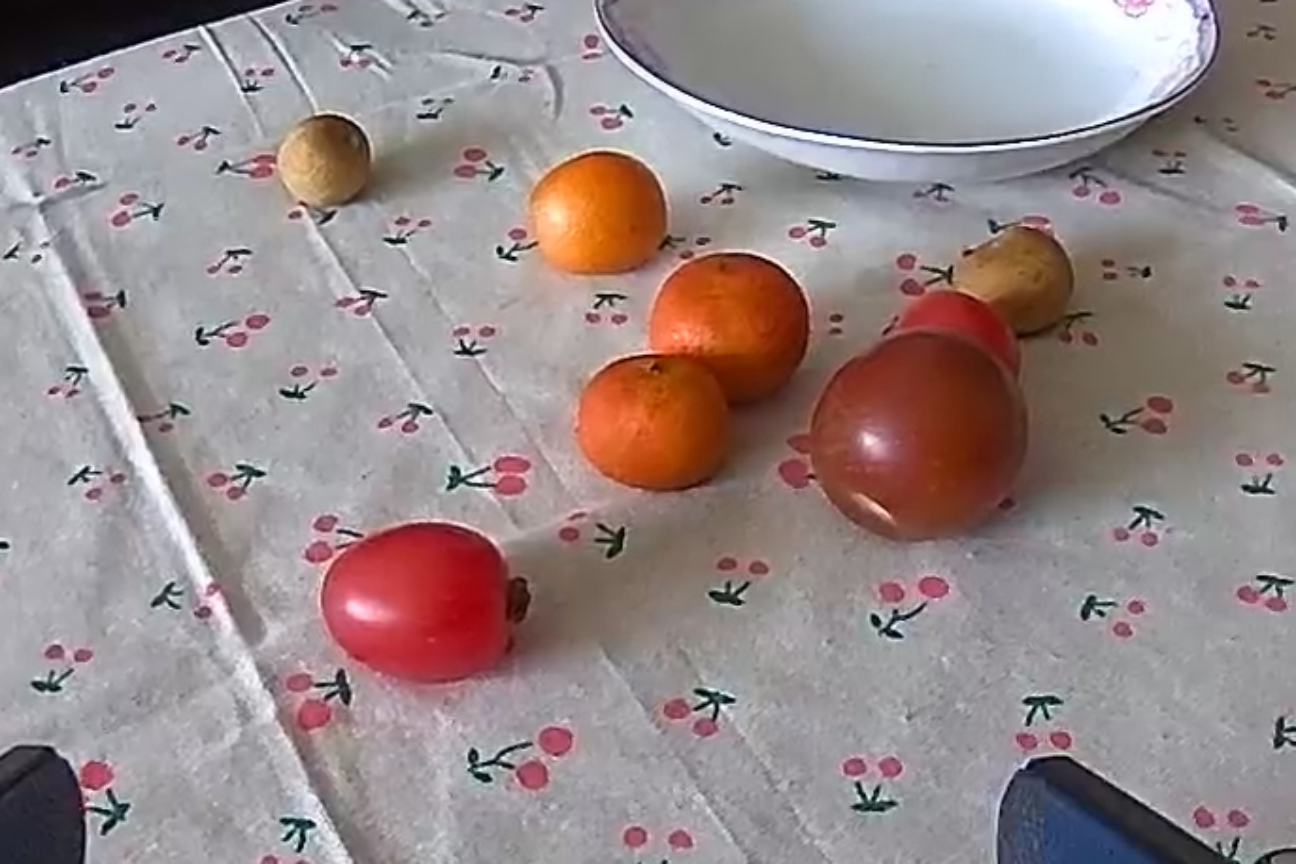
What is the distance between the camera and the small red tomato near [421, 597], in metres? Seen from the camera, the small red tomato near [421, 597] lies at a depth of 0.233 m.
width check, the orange near [725, 308] vs 0.02 m: is it wider yep
What's the grasp width for the small red tomato near [421, 597], in metres? A grasp on the small red tomato near [421, 597] requires a jaw opening of about 0.035 m.
Between the white flowered plate near [851, 27] and the orange near [725, 308], which is at greater depth? Between the white flowered plate near [851, 27] and the orange near [725, 308], the more distant from the lens is the white flowered plate.
